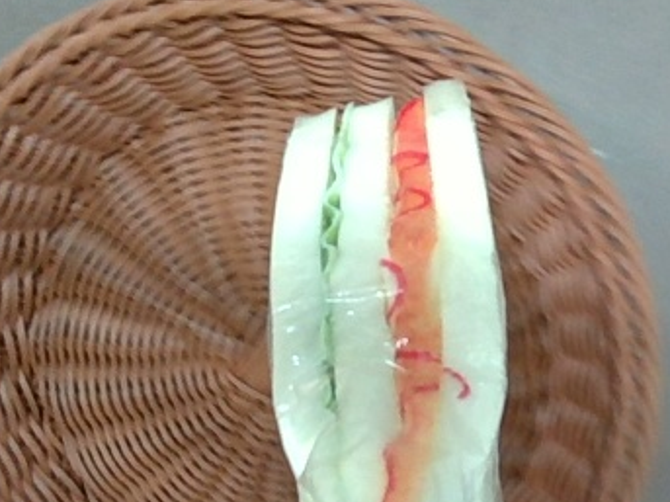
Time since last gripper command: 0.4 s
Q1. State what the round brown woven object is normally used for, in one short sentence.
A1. It is normally used for holding or carrying things.

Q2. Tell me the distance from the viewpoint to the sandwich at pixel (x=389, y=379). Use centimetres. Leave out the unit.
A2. 14.1

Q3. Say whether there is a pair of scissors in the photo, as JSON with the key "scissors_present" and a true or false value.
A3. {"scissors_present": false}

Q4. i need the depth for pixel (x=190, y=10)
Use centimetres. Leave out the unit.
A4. 27.5

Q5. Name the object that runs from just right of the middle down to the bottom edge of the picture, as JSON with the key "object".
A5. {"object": "sandwich"}

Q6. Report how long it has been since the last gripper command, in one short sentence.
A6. It has been 0.4 s since the last gripper command.

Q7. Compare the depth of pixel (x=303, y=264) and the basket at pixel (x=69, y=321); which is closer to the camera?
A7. pixel (x=303, y=264)

